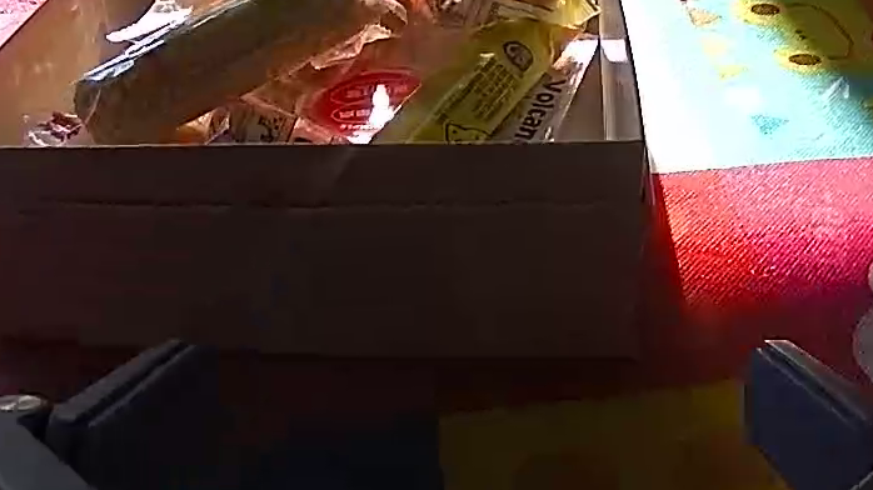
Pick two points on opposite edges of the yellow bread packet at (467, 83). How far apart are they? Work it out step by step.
Physical size ~ 2.6 cm
Edge pixels: (446, 65), (506, 118)
Size in the image = sqrt((506 - 446)**2 + (118 - 65)**2) = 80 px
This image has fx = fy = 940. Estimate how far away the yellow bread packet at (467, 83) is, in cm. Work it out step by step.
Depth = focal length * physical size / size in the image = 940 * 2.6 / 80 = 30.6 cm
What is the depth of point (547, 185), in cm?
22.9
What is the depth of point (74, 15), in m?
0.333
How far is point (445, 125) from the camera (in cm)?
28.5
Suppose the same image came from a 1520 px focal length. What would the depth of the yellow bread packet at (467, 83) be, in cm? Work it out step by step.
Depth = focal length * physical size / size in the image = 1520 * 2.6 / 80 = 49.4 cm
